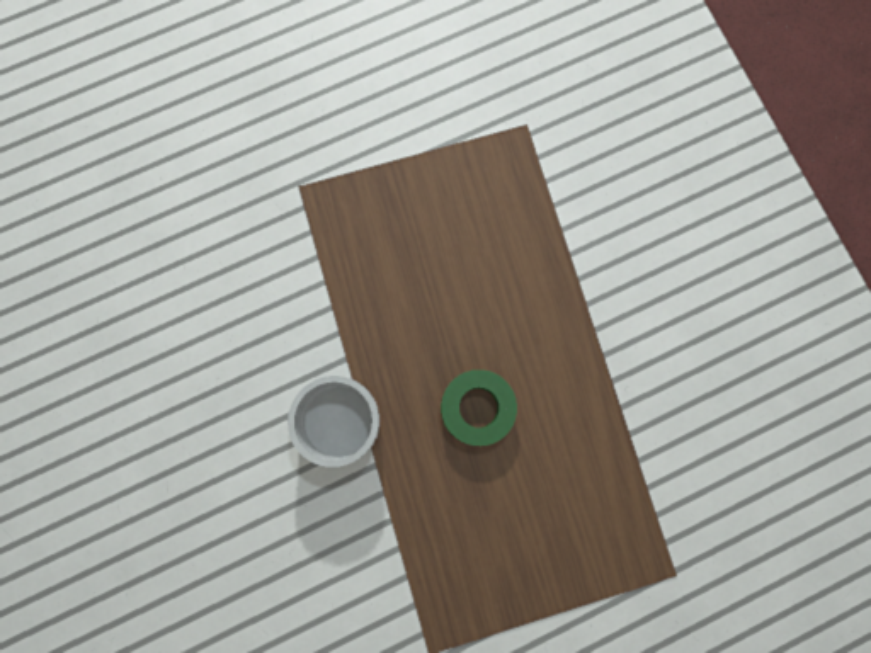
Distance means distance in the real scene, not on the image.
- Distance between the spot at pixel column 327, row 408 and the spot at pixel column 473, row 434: 12 cm
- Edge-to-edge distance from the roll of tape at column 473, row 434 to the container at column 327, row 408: 5 cm
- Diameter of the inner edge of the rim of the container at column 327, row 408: 6 cm
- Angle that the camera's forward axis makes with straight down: 9°
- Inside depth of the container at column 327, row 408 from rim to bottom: 4 cm
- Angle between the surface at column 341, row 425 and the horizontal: 0°
